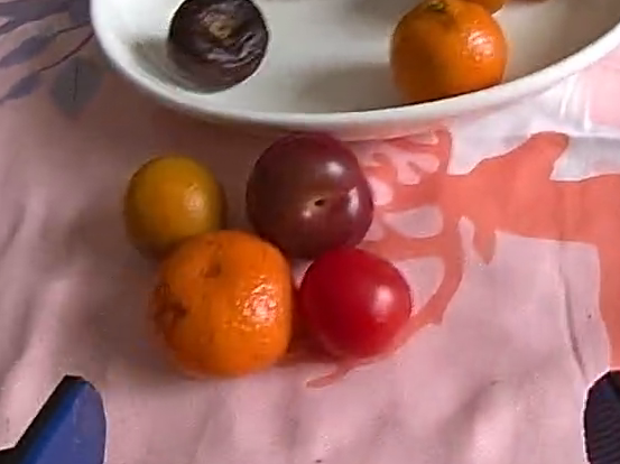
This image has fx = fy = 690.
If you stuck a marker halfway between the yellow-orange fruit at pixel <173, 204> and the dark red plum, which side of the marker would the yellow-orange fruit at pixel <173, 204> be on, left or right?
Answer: left
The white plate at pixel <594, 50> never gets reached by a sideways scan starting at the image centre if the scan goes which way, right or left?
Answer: left
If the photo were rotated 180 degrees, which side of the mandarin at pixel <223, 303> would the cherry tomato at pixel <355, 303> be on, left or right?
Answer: left
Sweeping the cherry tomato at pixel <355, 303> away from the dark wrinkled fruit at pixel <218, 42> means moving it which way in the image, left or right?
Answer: right
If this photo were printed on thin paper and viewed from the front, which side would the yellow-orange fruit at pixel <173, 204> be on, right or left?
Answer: left
